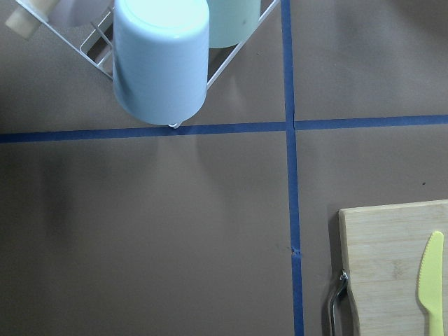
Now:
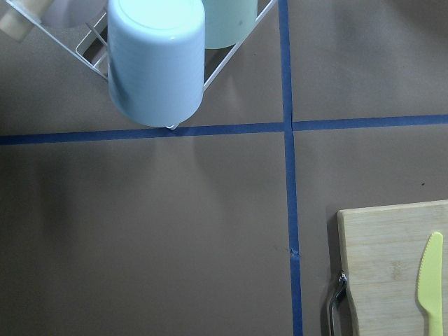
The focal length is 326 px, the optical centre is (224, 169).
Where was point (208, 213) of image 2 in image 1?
[210, 212]
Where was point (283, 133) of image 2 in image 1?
[285, 132]
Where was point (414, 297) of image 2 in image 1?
[415, 296]
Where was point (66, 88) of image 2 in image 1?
[69, 87]
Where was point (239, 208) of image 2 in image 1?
[240, 207]
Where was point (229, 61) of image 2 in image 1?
[231, 61]
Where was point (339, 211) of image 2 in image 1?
[341, 210]
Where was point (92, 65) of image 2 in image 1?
[96, 64]
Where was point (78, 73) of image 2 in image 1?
[81, 72]
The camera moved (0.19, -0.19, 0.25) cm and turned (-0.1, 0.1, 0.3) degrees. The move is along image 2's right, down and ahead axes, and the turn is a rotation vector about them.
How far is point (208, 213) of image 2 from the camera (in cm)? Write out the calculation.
Same point in image 1: (210, 212)
Lens distortion: small
Corrected for the turn = (210, 212) rotated by (0.1, -0.1, -0.3) degrees = (210, 211)
Shift in x = 210 − 208 = 2 px, too small to triangulate
Depth by eye ≈ 33.8 cm
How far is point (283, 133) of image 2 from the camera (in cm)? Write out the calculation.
Same point in image 1: (285, 132)
Lens distortion: small
Corrected for the turn = (285, 132) rotated by (0.1, -0.1, -0.3) degrees = (284, 131)
Shift in y = 131 − 133 = -2 px, too small to triangulate
Depth by eye ≈ 33.8 cm
